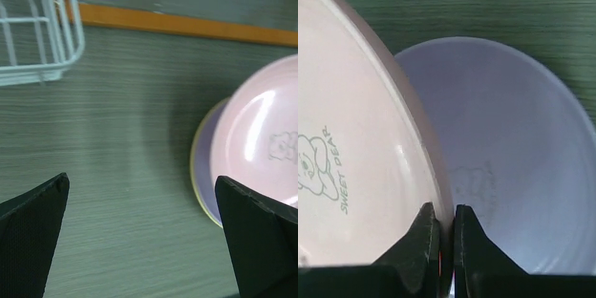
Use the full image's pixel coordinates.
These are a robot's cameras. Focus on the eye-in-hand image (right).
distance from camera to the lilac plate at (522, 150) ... 23.1 cm
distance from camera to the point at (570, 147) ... 21.0 cm
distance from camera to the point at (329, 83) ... 16.0 cm
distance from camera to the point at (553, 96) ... 20.8 cm
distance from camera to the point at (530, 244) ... 23.1 cm
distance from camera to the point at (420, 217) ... 12.5 cm
